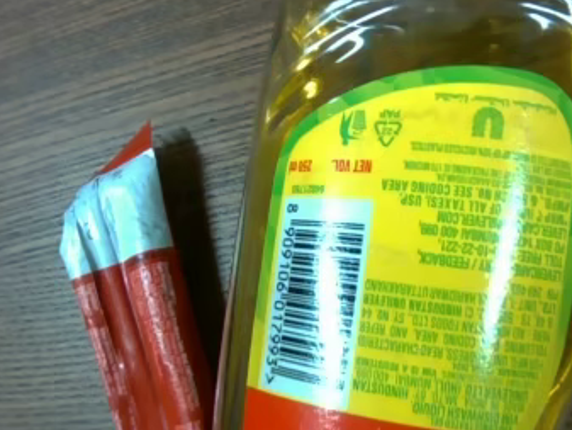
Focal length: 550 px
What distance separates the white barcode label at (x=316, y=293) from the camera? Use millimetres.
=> 86
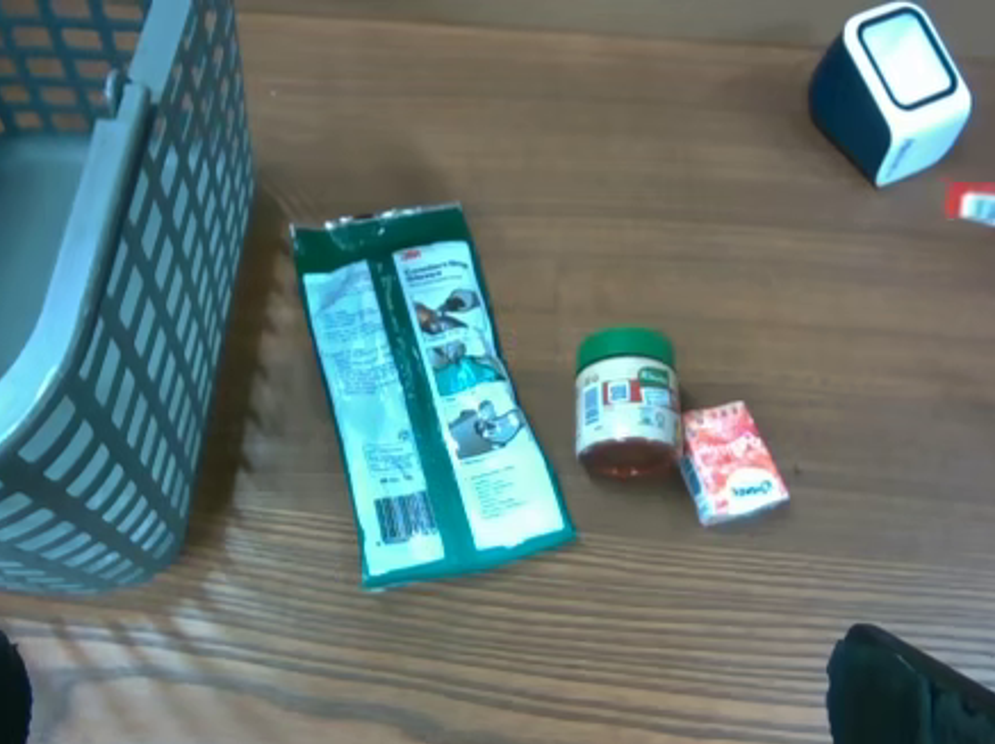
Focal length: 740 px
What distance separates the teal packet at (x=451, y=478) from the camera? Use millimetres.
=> 486
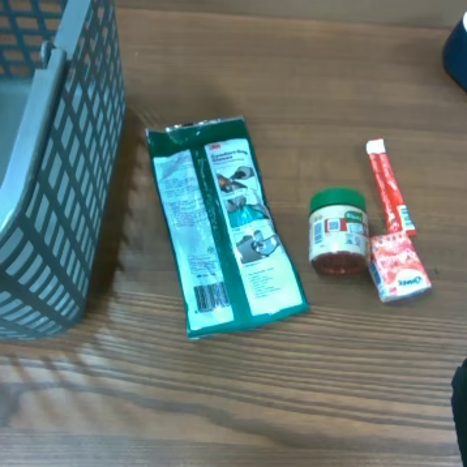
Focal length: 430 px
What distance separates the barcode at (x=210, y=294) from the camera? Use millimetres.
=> 475
